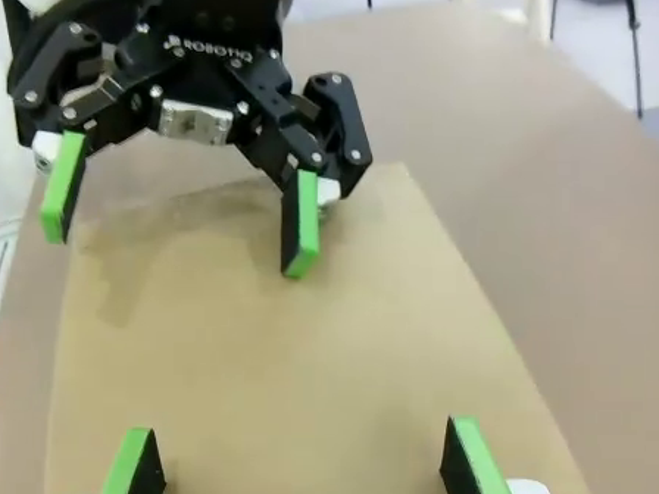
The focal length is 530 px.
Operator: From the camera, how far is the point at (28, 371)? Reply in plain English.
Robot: About 32.2cm.
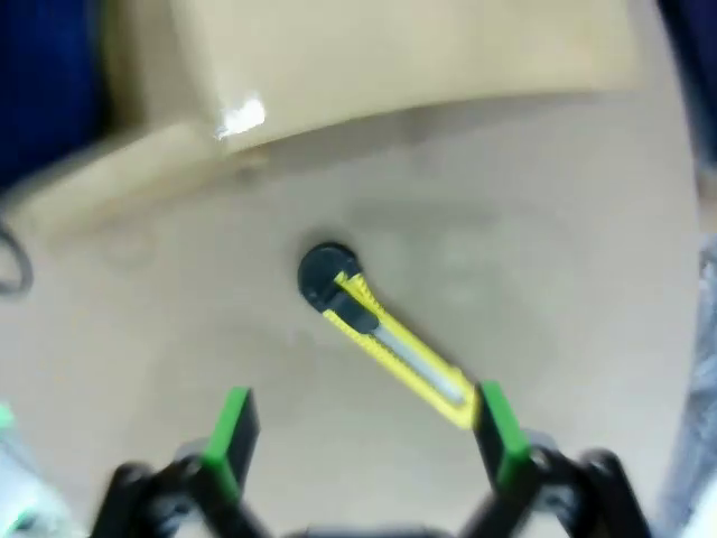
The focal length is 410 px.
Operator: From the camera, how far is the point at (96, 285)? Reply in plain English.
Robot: About 22.6cm.
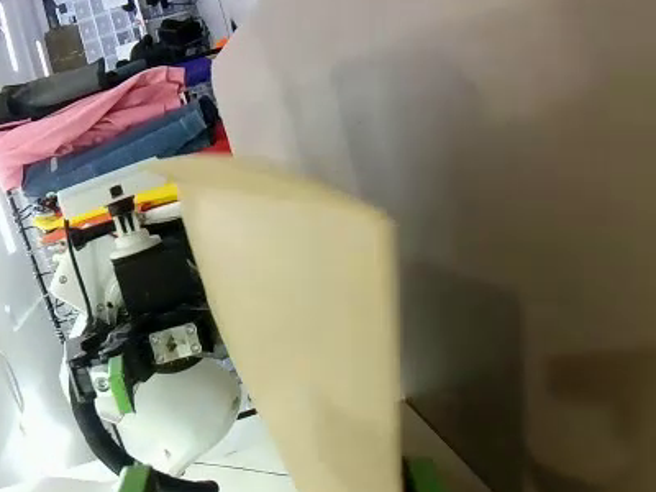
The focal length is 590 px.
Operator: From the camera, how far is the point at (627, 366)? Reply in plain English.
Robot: About 15.4cm.
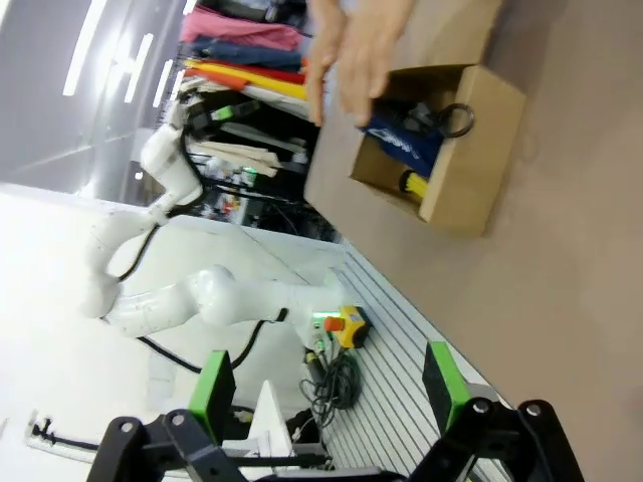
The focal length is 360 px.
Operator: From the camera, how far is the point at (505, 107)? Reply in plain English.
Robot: About 35.0cm.
